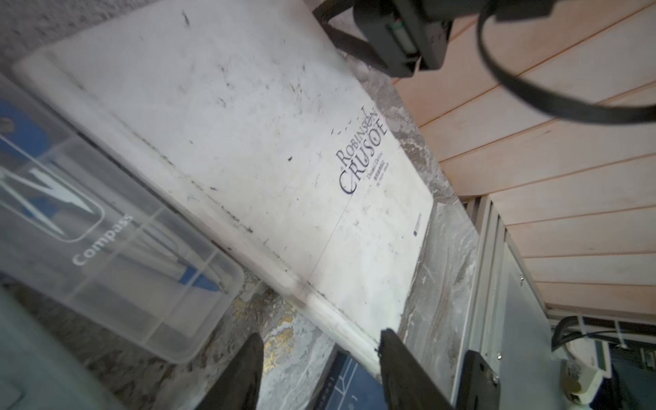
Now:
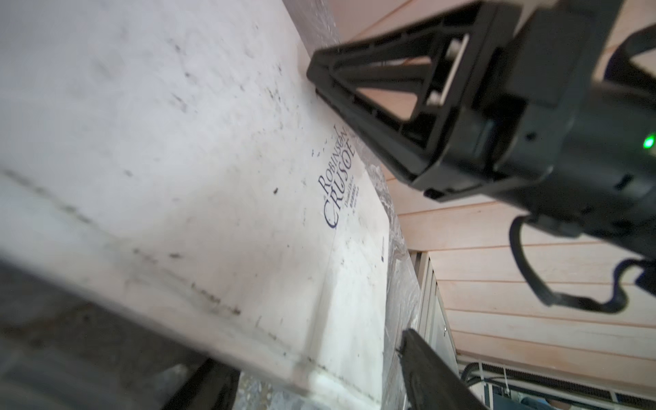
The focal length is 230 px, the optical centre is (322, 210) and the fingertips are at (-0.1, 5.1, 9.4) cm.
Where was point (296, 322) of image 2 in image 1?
[299, 253]
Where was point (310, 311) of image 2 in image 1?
[314, 251]
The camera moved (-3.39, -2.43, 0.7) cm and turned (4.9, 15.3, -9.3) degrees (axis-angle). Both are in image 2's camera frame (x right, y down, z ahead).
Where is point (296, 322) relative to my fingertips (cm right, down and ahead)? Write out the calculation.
Match in image 1: (299, 253)
Lens distortion: small
Without the rotation = (299, 253) rotated by (-4.9, -15.3, 9.3) degrees = (224, 268)
Parallax in x = 224 − 296 = -72 px
Pixels from centre = 224 − 322 = -98 px
Depth = (focal length × move right − pixels from centre × move ahead) ÷ parallax = (230 × (-3.39) − (-98) × 0.7) ÷ (-72) = (-779.7 − (-68.6)) ÷ (-72) = -711.1 ÷ (-72) = 9.9 cm
Right of the camera ≈ -1.1 cm
Down from the camera ≈ 4.5 cm
From the fingertips = (right, down, depth) − fingertips = (-1.1, 4.5, 9.9) − (-0.1, 5.1, 9.4) = (-1.0, -0.6, 0.5) cm
Between the fingers? maybe
